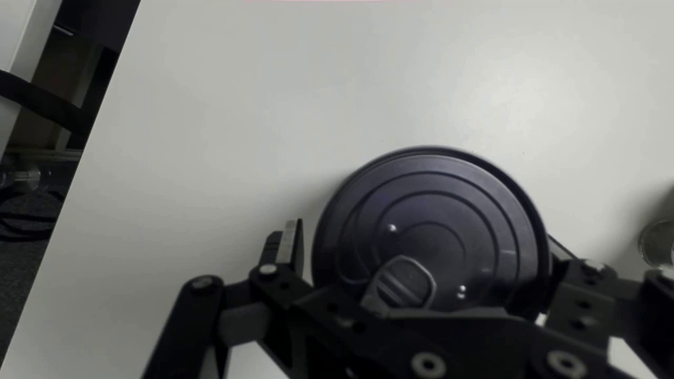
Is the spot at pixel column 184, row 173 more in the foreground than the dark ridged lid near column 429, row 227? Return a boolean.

False

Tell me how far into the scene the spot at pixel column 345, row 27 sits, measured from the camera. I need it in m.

0.318 m

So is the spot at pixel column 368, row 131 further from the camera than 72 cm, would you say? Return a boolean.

False

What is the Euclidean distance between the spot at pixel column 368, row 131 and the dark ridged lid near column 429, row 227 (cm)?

19.7 cm

